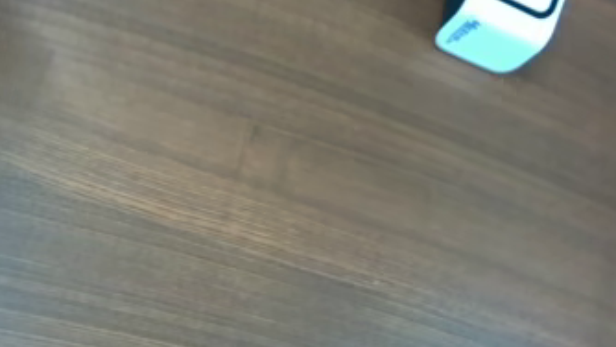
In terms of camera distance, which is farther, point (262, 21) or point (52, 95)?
point (262, 21)

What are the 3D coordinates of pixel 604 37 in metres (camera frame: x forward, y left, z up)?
(0.670, -0.305, 0.140)

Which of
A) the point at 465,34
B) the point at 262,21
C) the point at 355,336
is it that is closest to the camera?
the point at 355,336

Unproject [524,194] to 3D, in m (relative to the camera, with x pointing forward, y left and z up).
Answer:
(0.578, -0.197, -0.020)

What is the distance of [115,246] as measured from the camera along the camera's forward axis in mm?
419

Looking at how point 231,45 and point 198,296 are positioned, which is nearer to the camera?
point 198,296

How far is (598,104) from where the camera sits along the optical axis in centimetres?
64.3

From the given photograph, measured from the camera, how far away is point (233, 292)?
17.52 inches

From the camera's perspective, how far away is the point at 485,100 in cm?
58.6

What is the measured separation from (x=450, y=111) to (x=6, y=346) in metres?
0.419

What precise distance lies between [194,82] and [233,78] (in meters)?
0.033

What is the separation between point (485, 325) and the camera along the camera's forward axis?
52.5cm

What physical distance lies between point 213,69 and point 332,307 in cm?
21.3

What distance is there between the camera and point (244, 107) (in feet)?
1.597

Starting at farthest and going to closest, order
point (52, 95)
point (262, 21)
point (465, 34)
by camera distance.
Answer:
1. point (465, 34)
2. point (262, 21)
3. point (52, 95)

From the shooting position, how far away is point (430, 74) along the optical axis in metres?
0.569

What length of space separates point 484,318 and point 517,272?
0.185 feet

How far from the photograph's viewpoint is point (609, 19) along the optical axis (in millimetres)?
681

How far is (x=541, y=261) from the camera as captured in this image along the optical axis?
566 mm

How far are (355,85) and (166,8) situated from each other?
172 mm

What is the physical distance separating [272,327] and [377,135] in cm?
19.0

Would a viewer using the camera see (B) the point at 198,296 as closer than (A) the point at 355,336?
Yes

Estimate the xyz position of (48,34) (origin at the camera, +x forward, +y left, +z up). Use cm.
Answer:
(43.8, 19.6, 10.6)
